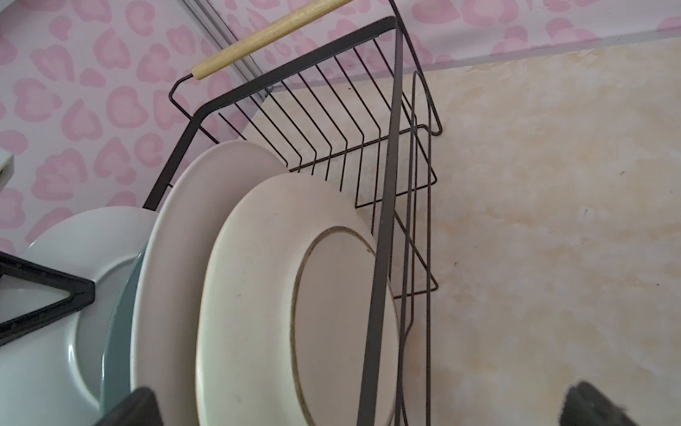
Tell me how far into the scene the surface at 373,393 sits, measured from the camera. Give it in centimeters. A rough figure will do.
around 21 centimeters

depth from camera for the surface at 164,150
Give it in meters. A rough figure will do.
around 0.81 meters

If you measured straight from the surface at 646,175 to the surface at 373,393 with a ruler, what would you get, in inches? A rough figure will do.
around 12 inches

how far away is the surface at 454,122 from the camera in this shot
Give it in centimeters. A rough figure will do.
around 51 centimeters

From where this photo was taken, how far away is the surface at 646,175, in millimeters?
around 342 millimeters

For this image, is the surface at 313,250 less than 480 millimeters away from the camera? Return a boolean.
true

